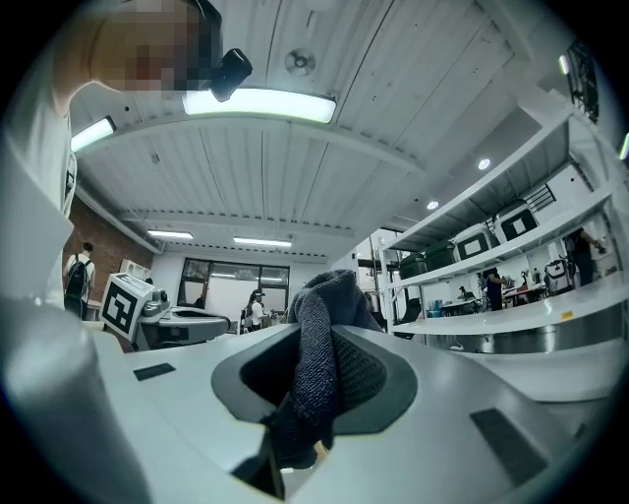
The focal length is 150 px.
Which lies at a shorter distance from the camera: the spot at pixel (263,163) or the cloth @ (319,340)?

The cloth @ (319,340).

Need depth of the spot at pixel (324,146) from the camera. Give it in centimeters. Round it.

About 151cm.

How long would a straight line from the spot at pixel (446,241) to the cloth @ (319,340) be (centimeters)? Round it.

About 147cm.

Seen from the camera, which is farther off, the spot at pixel (446,241) or the spot at pixel (298,249)?

The spot at pixel (298,249).

What's the distance to the spot at pixel (304,339) from the camera position (centimeters)? Round it.

About 9cm.

Does the spot at pixel (206,150) appear closer to the camera than the spot at pixel (443,192) in this picture?

Yes.

What distance is there between the spot at pixel (443,192) and the spot at pixel (206,150) (centimeters)? Round it.

About 637cm.

How far would I have to move to get from the spot at pixel (298,249) to the spot at pixel (263,163) in a straight line (centimeters)? Round it.

About 292cm.

